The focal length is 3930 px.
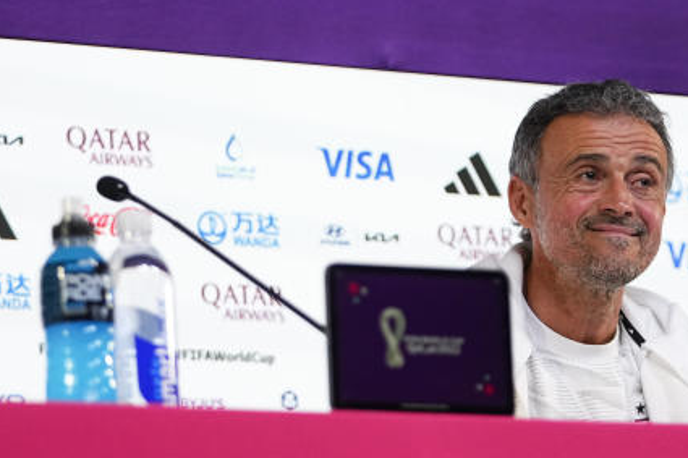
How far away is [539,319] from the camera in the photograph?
6178mm

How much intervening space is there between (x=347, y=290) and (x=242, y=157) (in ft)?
15.0

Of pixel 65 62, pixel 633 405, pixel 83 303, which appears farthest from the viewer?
pixel 65 62

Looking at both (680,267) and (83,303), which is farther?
(680,267)

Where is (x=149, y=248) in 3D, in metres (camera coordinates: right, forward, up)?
(-0.20, 4.08, -0.02)

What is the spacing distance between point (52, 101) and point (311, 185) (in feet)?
2.05

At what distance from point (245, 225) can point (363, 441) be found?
4722 millimetres

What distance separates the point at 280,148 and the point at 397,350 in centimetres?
465

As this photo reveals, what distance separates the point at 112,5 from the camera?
8.02 m

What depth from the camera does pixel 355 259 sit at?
26.9 feet

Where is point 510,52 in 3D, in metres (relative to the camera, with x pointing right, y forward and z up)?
(0.36, 8.55, 0.38)

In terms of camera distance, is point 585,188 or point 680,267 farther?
point 680,267

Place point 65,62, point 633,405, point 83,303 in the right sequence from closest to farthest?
point 83,303, point 633,405, point 65,62

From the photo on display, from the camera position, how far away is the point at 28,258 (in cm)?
771

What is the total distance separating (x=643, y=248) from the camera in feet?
20.0

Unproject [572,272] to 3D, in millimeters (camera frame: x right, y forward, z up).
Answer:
(355, 6105, -68)

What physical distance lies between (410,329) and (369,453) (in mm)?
234

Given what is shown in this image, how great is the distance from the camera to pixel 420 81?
8394 mm

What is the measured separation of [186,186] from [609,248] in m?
2.05

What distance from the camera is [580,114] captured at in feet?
20.5

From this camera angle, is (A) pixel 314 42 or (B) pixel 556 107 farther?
(A) pixel 314 42

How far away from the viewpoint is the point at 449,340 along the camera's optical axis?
11.7 feet

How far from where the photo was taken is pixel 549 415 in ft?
19.1
